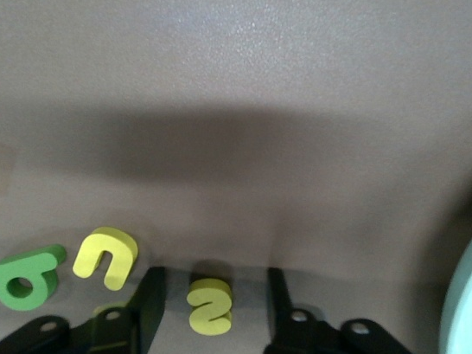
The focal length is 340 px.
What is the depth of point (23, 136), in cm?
14.0
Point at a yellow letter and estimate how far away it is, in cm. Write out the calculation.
Location: (111, 240)
Endpoints: (80, 245), (131, 266)
Apparent size = sqrt((131 - 80)^2 + (266 - 245)^2) = 55 px
Physical size: about 2.4 cm
Distance from the camera = focal length * physical size / apparent size = 340 * 2.4 / 55 = 14.8 cm
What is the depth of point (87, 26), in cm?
13.0
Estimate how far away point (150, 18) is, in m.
0.130
